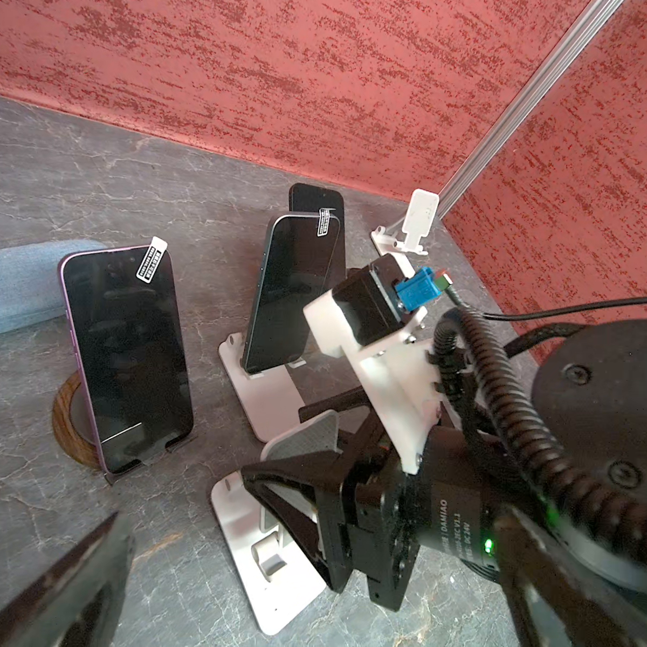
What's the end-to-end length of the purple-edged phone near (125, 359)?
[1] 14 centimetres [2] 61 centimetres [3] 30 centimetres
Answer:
1
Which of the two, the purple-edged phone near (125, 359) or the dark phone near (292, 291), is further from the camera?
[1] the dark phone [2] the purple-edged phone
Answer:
1
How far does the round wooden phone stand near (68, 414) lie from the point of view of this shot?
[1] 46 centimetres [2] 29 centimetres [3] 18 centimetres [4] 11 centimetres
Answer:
2
